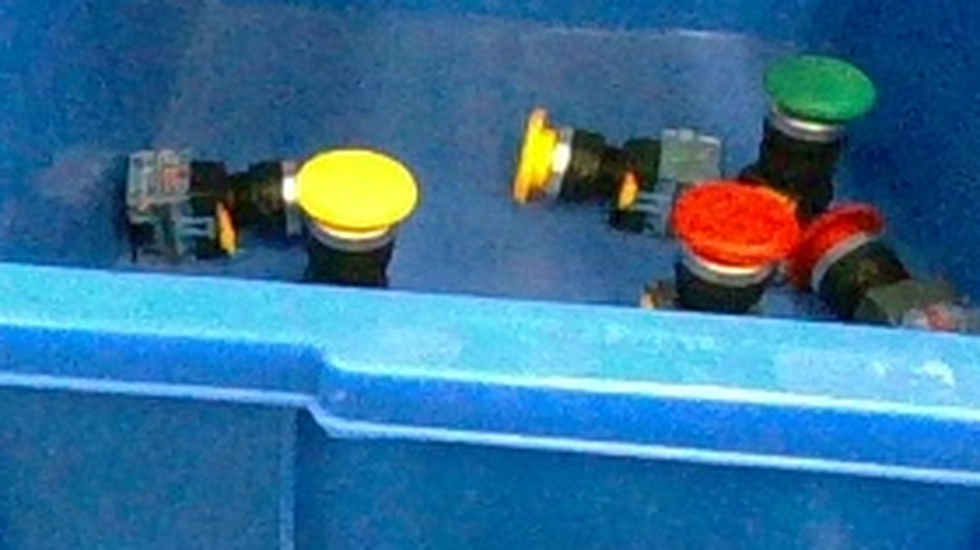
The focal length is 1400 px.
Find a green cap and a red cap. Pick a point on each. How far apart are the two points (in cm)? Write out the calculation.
Green cap: pixel (827, 92), depth ≈ 54.0 cm
Red cap: pixel (740, 225), depth ≈ 48.5 cm
Offset across the image ≈ 7.9 cm
Depth offset = 54.0 - 48.5 = 5.5 cm
Total distance = sqrt(offset across the image^2 + depth offset^2) = sqrt(7.9^2 + 5.5^2) = 9.6 cm
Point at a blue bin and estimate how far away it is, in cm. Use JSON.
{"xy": [491, 537], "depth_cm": 27.1}
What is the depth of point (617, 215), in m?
0.553
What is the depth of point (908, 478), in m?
0.246
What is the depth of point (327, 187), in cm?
46.0
